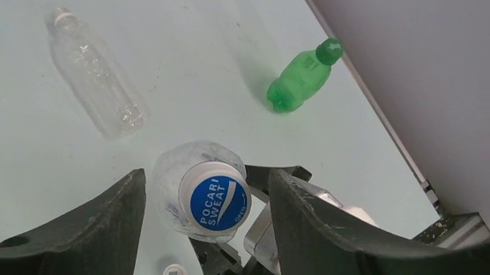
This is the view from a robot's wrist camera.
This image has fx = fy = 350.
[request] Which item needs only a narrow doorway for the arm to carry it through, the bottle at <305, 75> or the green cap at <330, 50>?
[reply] the green cap
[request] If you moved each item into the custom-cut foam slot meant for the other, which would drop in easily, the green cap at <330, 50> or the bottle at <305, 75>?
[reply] the green cap
